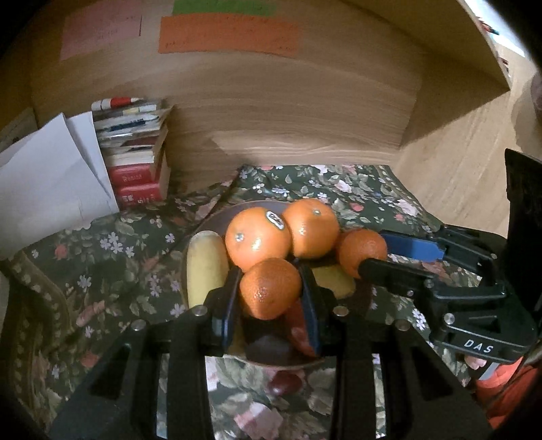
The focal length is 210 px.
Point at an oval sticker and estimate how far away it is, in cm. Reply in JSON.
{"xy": [275, 219], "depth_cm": 17.9}
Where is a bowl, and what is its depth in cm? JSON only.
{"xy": [273, 342], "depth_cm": 15.4}
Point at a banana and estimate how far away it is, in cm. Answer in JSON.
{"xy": [206, 267], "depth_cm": 15.4}
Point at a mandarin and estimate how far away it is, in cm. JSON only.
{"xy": [271, 288], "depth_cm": 9.4}
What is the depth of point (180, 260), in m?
0.206
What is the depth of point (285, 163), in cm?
38.7
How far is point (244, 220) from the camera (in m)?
0.179
